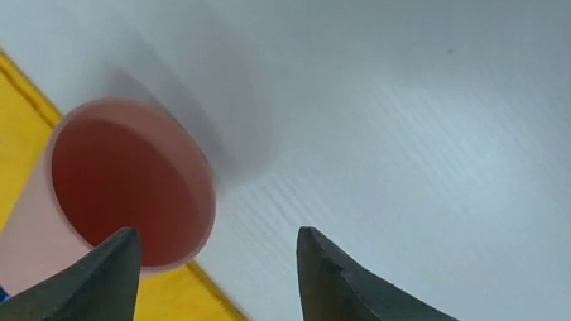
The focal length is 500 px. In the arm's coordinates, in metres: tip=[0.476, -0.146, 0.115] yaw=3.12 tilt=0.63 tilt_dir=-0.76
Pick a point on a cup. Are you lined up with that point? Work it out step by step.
Cup: at (129, 182)
Where the gripper would land if it went straight down: (315, 134)
Gap right in the image: about -0.085 m
Gap up in the image: about -0.034 m
Image right, in the arm's axes = (cos(yaw), sin(yaw)) = (cos(3.12), sin(3.12)) = (-1.000, 0.022)
Image up, in the arm's axes = (-sin(yaw), cos(yaw)) = (-0.022, -1.000)
Move = gap right * image right + gap up * image up = -0.085 * (-1.000, 0.022) + (-0.034) * (-0.022, -1.000) = (0.086, 0.032) m
Goal = tip + move = (0.476, -0.146) + (0.086, 0.032) = (0.562, -0.114) m
Length of the move = sqrt(0.086^2 + 0.032^2) = 0.092 m
Lined up (within 0.02 m)? 0.092 >= 0.02, so no
